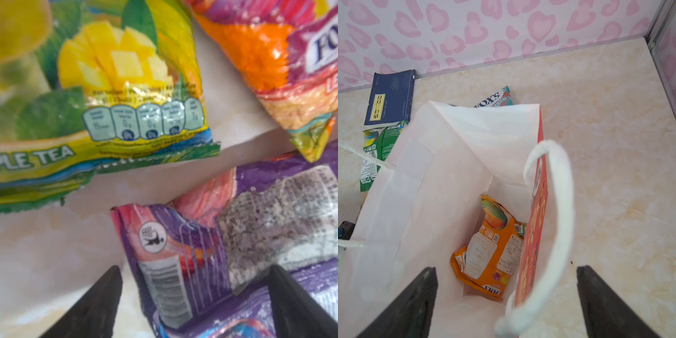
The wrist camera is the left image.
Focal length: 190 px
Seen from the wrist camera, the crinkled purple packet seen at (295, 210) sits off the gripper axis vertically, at 3.6 cm up.
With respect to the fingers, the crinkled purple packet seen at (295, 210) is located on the right.
